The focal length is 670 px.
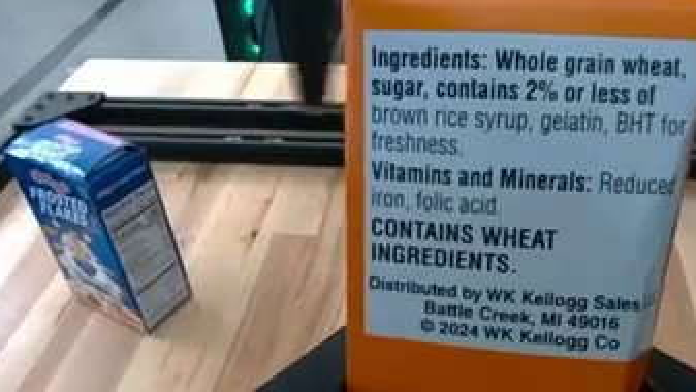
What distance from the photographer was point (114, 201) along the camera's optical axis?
0.39 m

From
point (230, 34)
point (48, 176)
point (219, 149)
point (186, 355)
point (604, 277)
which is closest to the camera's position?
point (604, 277)

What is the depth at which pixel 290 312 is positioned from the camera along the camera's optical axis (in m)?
0.45

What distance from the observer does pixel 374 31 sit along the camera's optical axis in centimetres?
7.2

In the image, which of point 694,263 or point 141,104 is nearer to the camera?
point 694,263

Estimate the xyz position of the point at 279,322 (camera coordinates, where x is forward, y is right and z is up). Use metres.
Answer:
(0.442, -0.044, -0.084)

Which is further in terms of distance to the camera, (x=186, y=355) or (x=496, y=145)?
(x=186, y=355)

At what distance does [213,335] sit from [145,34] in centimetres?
287.3

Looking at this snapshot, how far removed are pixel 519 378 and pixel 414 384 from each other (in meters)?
0.01

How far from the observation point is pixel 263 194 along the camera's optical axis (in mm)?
559

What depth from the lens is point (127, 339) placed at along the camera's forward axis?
1.459ft

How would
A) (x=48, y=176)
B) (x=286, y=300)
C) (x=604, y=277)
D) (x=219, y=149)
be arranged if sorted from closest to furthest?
(x=604, y=277) → (x=48, y=176) → (x=286, y=300) → (x=219, y=149)

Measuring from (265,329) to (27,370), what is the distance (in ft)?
0.48

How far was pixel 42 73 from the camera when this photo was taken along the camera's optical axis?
9.384 feet

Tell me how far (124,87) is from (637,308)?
0.70 m

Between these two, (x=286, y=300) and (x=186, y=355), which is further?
(x=286, y=300)

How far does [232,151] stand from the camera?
595 mm

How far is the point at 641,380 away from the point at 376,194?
0.04m

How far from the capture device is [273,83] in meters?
0.70

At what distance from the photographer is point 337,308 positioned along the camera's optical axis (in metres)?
0.45

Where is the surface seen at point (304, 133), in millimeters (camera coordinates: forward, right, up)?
(600, -36, 54)

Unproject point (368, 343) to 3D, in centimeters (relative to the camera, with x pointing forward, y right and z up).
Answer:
(8.2, 0.3, -1.8)

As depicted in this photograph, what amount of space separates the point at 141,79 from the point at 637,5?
2.339ft
